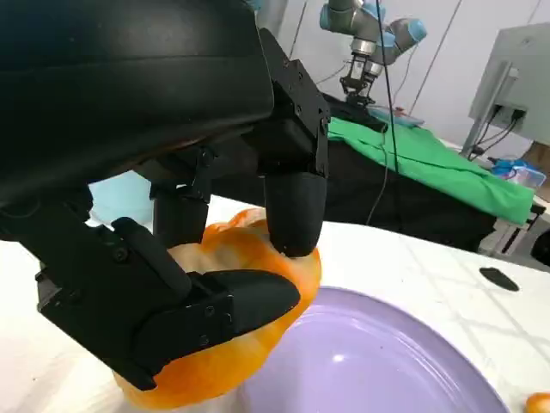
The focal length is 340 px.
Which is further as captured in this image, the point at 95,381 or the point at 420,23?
the point at 420,23

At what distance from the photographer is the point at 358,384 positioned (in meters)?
0.253

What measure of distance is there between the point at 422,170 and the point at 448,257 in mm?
239

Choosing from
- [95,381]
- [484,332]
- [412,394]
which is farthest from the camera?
[484,332]

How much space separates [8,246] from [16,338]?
0.107 meters

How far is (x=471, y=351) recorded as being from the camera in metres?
0.333

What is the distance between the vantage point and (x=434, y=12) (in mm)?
1782

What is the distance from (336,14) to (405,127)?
491 mm

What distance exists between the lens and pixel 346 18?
0.994 metres

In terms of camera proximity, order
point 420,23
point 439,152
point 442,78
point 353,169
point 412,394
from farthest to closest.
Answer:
point 442,78, point 420,23, point 439,152, point 353,169, point 412,394

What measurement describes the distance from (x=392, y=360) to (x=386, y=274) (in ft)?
0.523

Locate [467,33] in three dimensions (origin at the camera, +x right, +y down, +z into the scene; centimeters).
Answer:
(101.9, -94.9, 181.0)

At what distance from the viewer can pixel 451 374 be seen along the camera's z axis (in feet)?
0.900

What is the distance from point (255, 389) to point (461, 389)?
16.6cm

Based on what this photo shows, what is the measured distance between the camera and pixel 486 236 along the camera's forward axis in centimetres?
76.6

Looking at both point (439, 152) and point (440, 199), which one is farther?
point (439, 152)

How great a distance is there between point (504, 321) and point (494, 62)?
4.127 feet

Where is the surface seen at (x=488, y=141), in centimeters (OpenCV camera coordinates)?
(86.2, -27.4, 138.2)

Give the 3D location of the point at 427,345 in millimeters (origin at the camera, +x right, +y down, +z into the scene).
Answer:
(129, 121, 294)

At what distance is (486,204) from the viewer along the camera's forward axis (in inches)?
28.33

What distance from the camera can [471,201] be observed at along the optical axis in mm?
721

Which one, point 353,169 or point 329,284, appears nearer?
point 329,284

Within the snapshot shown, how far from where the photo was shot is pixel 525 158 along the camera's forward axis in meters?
1.155
